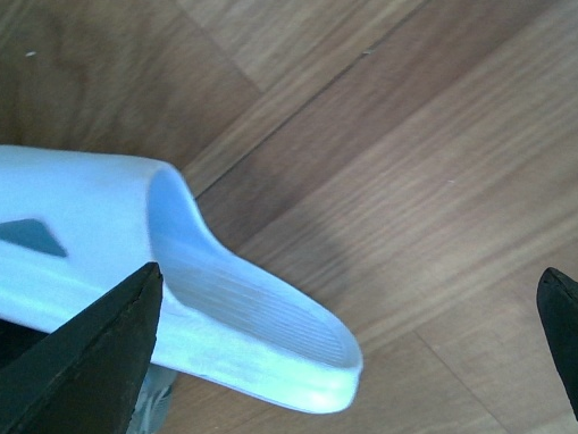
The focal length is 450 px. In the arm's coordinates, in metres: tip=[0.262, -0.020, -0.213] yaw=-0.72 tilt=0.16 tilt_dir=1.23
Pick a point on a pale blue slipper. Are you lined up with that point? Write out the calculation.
Pale blue slipper: at (52, 226)
Going straight down, the gripper lands at: (346, 129)
Error right in the picture ≈ -0.109 m
Error up in the picture ≈ -0.024 m
Picture right, in the arm's axes = (cos(yaw), sin(yaw)) = (cos(-0.72), sin(-0.72)) = (0.752, -0.659)
Picture up, in the arm's axes = (-sin(yaw), cos(yaw)) = (0.659, 0.752)
Move = error right · picture right + error up · picture up = -0.109 · (0.752, -0.659) + (-0.024) · (0.659, 0.752) = (-0.098, 0.054) m
Goal = tip + move = (0.262, -0.020) + (-0.098, 0.054) = (0.164, 0.034) m
Length of the move = √((-0.098)² + 0.054²) = 0.112 m
Lined up (within 0.02 m)? 0.112 ≥ 0.02, so no
